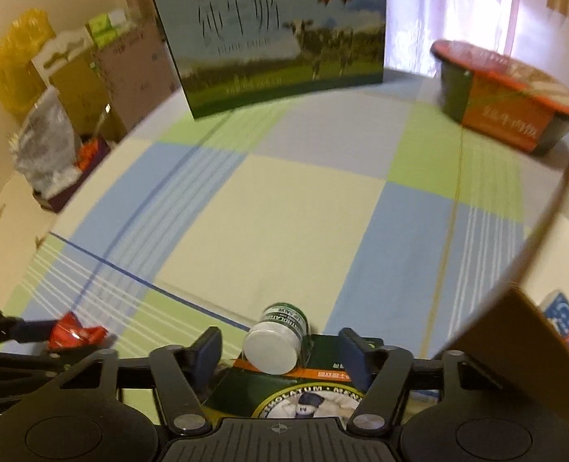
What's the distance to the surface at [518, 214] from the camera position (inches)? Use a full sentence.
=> The camera sees the surface at [518, 214] at a depth of 9.3 inches.
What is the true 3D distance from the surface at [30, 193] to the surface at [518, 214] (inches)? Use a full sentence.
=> The straight-line distance between the surface at [30, 193] and the surface at [518, 214] is 55.9 inches.
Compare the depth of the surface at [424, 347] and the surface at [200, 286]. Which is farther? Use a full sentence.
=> Of the surface at [424, 347] and the surface at [200, 286], the one sitting further away is the surface at [200, 286].
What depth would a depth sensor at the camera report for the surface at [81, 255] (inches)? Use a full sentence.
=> Along the camera's viewing axis, the surface at [81, 255] is 10.7 inches out.
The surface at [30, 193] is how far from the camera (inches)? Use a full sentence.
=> From where the picture was taken, the surface at [30, 193] is about 35.8 inches away.
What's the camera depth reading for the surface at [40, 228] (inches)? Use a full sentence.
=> The distance from the camera to the surface at [40, 228] is 29.7 inches.
